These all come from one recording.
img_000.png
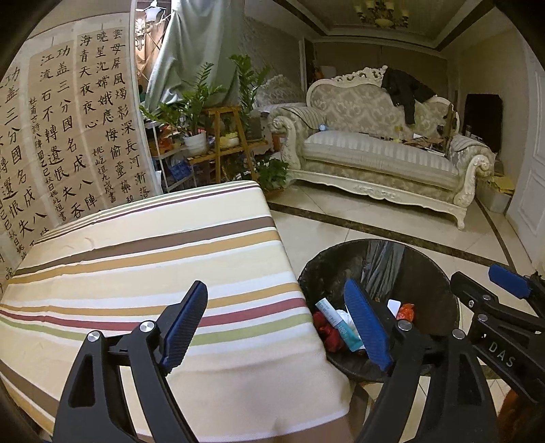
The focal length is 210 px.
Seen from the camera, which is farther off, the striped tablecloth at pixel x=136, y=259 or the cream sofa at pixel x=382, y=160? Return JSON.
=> {"estimate": "cream sofa"}
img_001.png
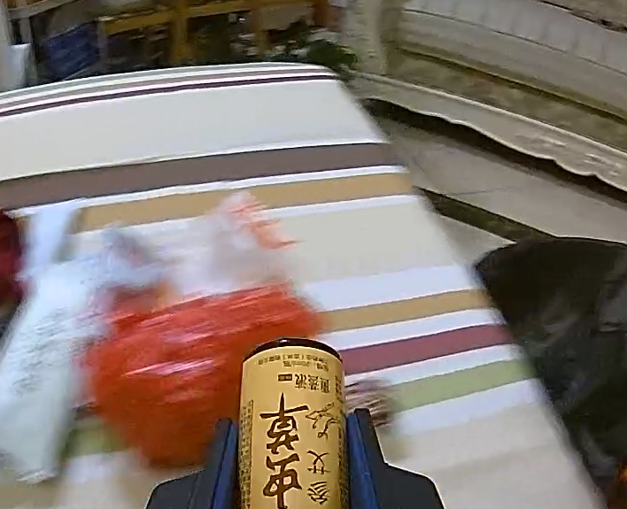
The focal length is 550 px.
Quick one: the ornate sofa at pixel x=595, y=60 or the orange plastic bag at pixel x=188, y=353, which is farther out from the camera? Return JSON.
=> {"estimate": "ornate sofa"}
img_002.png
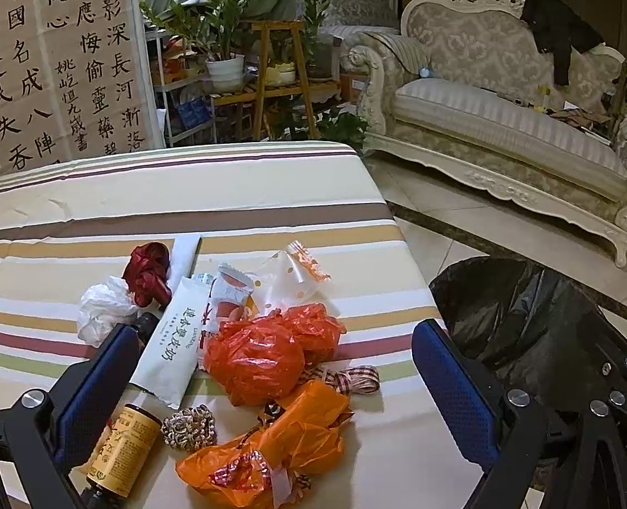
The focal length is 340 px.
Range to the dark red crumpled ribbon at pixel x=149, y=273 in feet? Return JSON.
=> {"estimate_ft": 0.7}
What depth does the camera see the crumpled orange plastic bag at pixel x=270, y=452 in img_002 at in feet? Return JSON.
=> {"estimate_ft": 0.4}
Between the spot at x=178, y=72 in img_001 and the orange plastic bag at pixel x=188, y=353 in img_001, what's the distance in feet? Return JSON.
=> {"estimate_ft": 1.2}
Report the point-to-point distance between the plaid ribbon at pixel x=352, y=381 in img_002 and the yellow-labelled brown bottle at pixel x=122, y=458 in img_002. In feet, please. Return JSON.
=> {"estimate_ft": 0.4}
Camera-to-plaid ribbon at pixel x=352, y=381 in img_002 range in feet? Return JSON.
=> {"estimate_ft": 0.6}
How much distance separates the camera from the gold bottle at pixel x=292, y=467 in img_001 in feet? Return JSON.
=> {"estimate_ft": 0.3}
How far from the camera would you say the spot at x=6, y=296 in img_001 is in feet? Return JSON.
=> {"estimate_ft": 0.6}
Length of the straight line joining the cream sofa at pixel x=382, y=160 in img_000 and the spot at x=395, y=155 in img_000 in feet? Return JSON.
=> {"estimate_ft": 0.4}
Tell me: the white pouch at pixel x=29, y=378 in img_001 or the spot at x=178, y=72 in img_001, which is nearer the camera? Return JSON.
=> {"estimate": "white pouch at pixel x=29, y=378 in img_001"}
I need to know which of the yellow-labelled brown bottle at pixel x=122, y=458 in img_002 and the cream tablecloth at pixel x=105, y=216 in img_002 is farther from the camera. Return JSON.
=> {"estimate": "cream tablecloth"}
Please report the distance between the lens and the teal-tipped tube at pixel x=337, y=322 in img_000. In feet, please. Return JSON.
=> {"estimate_ft": 0.9}
